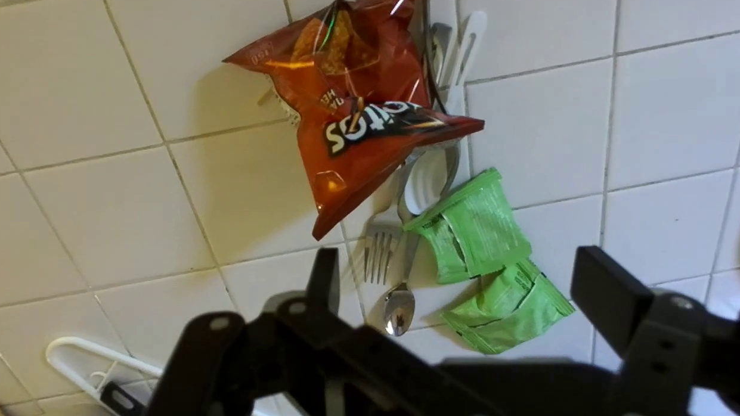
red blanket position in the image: Not visible.
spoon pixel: <399, 310>
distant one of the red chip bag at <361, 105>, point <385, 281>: point <385, 281>
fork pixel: <384, 226>
